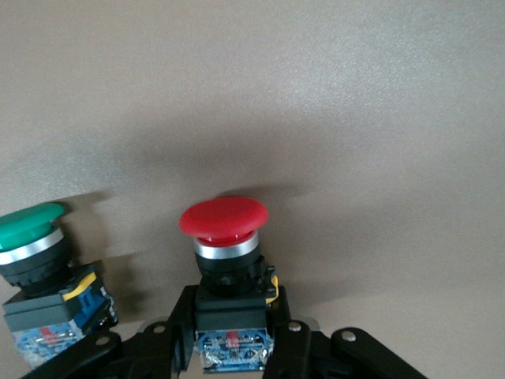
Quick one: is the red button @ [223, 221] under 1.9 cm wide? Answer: No.
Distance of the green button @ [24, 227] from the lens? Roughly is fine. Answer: 14 cm.
